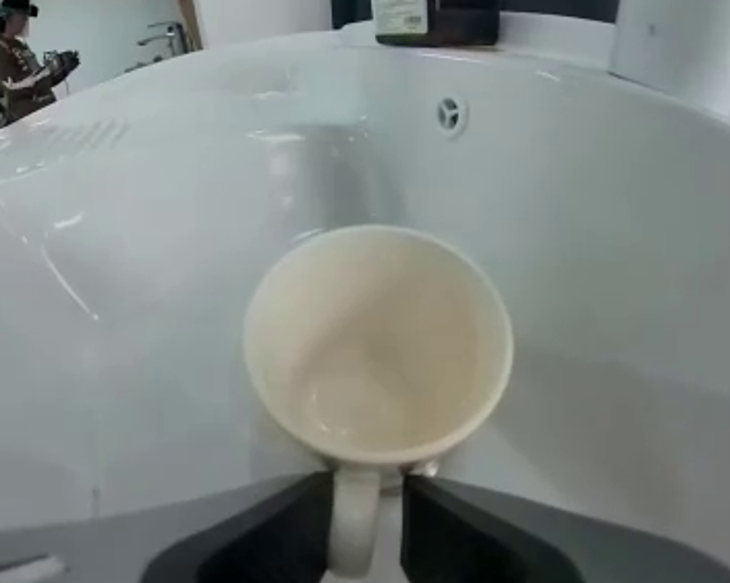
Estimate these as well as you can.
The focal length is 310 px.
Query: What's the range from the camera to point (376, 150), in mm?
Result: That's 244 mm.
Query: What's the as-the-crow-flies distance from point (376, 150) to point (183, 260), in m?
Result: Close to 0.170 m.
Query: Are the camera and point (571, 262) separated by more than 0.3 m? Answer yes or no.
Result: No.
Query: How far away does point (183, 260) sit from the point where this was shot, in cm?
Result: About 21.1 cm.
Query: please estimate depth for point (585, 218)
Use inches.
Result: That's 4.7 in.
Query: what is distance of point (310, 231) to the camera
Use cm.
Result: Its depth is about 25.1 cm.
